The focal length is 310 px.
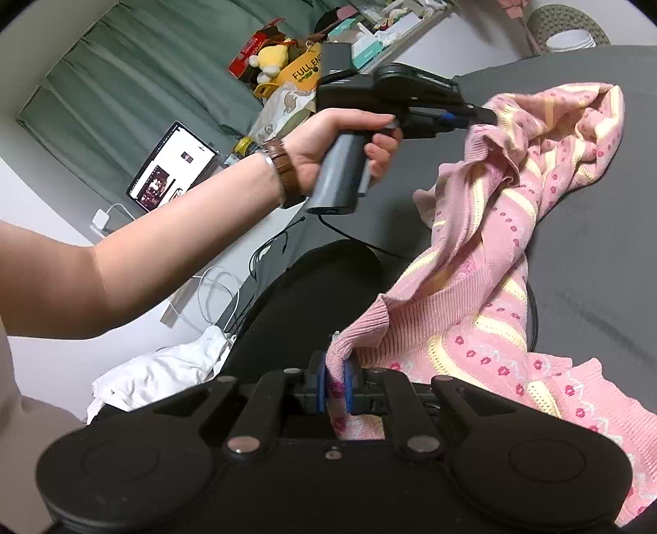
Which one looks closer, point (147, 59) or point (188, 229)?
point (188, 229)

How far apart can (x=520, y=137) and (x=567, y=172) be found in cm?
6.4

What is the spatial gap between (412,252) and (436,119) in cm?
19.5

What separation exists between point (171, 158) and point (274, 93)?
462mm

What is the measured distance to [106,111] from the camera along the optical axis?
92.4 cm

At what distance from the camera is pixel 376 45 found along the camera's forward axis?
0.89 metres

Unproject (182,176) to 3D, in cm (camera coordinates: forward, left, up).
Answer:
(83.0, 47.7, 34.2)

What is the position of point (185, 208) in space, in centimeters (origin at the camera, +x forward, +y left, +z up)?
(25.3, 13.9, 7.1)

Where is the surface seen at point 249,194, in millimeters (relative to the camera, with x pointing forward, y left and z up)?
(262, 78, 82)

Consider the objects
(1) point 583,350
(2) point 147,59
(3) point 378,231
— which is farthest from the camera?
(2) point 147,59

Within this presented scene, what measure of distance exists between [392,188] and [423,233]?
0.605 ft

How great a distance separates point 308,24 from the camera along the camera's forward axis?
122.5 cm

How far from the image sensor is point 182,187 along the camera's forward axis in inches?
33.12

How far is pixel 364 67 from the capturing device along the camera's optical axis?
2.949ft

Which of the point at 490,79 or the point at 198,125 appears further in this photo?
the point at 198,125

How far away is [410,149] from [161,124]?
3.796 feet

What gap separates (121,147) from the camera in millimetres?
1027

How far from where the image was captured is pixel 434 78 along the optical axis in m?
0.21

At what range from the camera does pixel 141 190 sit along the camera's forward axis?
80.3 cm

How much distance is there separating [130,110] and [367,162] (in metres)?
1.38

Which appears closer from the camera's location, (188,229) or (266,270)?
(188,229)

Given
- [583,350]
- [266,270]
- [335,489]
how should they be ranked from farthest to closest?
[266,270] → [583,350] → [335,489]

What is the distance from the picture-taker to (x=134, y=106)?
98.8cm
